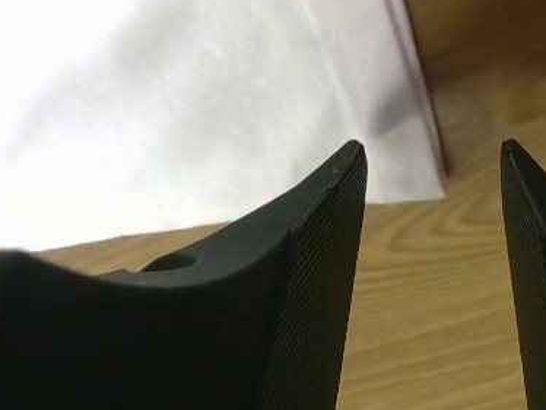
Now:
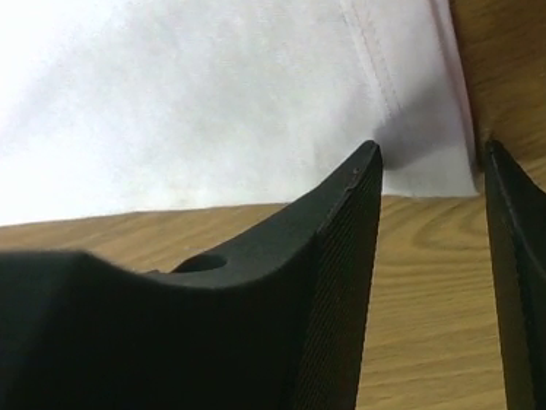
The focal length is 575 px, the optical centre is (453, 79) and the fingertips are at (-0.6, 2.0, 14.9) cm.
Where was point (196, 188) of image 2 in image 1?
[181, 209]
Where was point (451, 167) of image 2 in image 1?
[419, 173]
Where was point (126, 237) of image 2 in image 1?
[112, 261]
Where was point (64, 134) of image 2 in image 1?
[54, 161]
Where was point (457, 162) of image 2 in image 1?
[424, 168]
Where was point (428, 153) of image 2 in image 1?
[396, 161]
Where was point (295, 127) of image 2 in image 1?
[274, 145]
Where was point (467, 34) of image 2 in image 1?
[428, 52]
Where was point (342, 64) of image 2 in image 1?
[315, 85]
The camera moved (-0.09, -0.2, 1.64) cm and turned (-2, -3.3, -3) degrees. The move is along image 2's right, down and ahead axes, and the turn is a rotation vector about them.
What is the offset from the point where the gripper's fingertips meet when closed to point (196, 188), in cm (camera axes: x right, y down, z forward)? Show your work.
Same point in image 1: (181, 209)
Lens distortion: small
Corrected for the turn = (181, 209) rotated by (2, 3.3, 3) degrees = (217, 172)
Shift in x = 217 - 196 = 21 px
Pixels from centre = 217 - 453 = -236 px
Depth = (focal length × move right - pixels from centre × move ahead) / shift = (575 × (-0.09) - (-236) × 1.64) / 21 = (-51.75 - (-387.04)) / 21 = 335.29 / 21 = 16.0 cm
Right of the camera = (x - centre x) × depth / focal length = (196 - 453) × 16.0 / 575 = -7.2 cm
Down from the camera = (y - centre y) × depth / focal length = (188 - 79) × 16.0 / 575 = 3.0 cm
Offset = (right, down, depth) - fingertips = (-7.2, 3.0, 16.0) - (-0.6, 2.0, 14.9) = (-6.6, 1.0, 1.1) cm
Would closing now pinch that exact spot? no
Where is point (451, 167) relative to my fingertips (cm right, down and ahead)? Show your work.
Same point in image 1: (419, 173)
Lens distortion: small
Corrected for the turn = (419, 173) rotated by (2, 3.3, 3) degrees = (448, 151)
Shift in y = 151 - 167 = -16 px
Pixels from centre = 151 - 79 = 72 px
Depth = (focal length × move down - pixels from centre × move ahead) / shift = (575 × (-0.2) - 72 × 1.64) / (-16) = (-115 - 118.08) / (-16) = -233.08 / (-16) = 14.6 cm
Right of the camera = (x - centre x) × depth / focal length = (451 - 453) × 14.6 / 575 = -0.1 cm
Down from the camera = (y - centre y) × depth / focal length = (167 - 79) × 14.6 / 575 = 2.2 cm
Offset = (right, down, depth) - fingertips = (-0.1, 2.2, 14.6) - (-0.6, 2.0, 14.9) = (0.5, 0.2, -0.3) cm
Would closing now pinch that exact spot? yes
